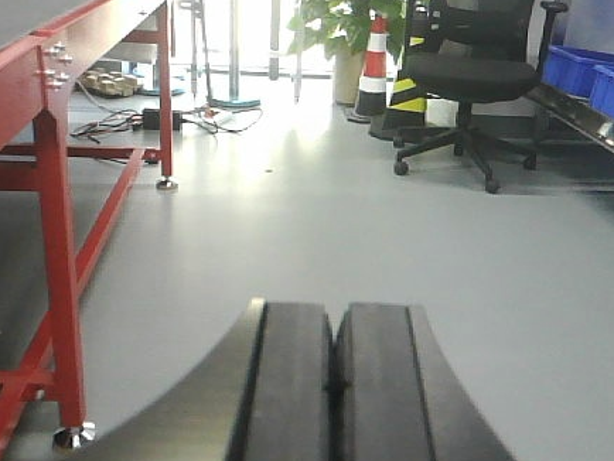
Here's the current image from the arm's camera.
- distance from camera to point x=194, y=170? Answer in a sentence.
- It's 8.9 feet away.
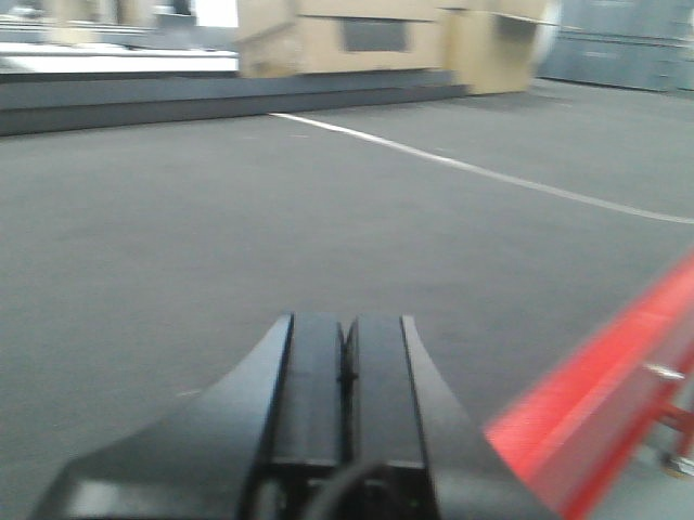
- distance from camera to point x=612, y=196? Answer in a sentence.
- It's 2.5 feet away.
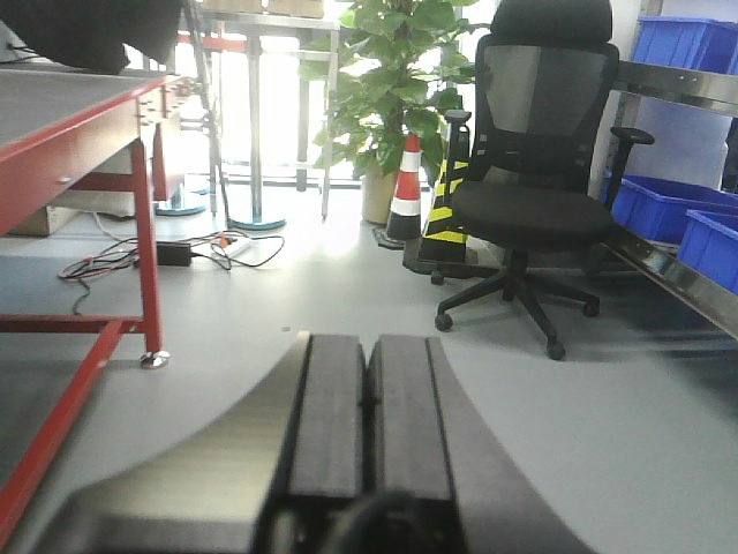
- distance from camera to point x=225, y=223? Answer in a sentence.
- It's 8.8 feet away.
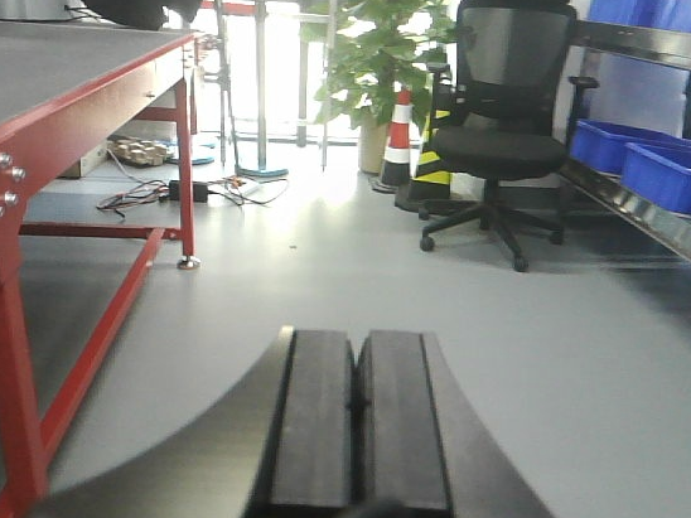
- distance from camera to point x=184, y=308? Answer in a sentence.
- It's 6.4 feet away.
